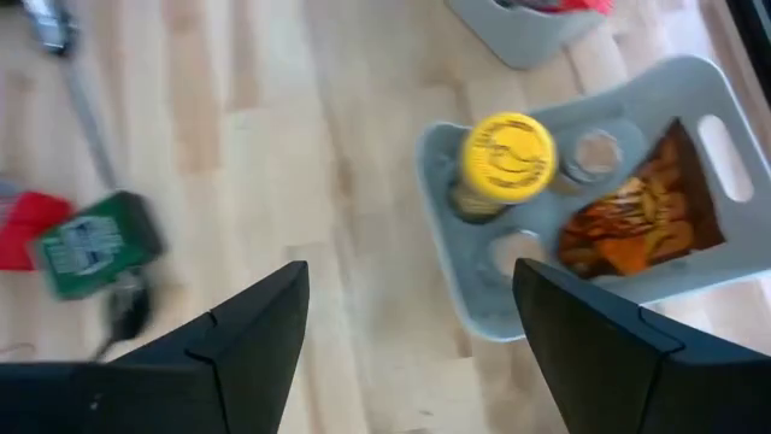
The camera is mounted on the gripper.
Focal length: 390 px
finger-to-grey tray at pixel (x=681, y=91) gap: 11.1 in
the grey bin at pixel (x=523, y=34) distance from fingertips: 9.7 in
side offset from the jaws to the yellow printed lid: right 2.2 in
fingertip advance needed to reach the yellow printed lid: 4.4 in
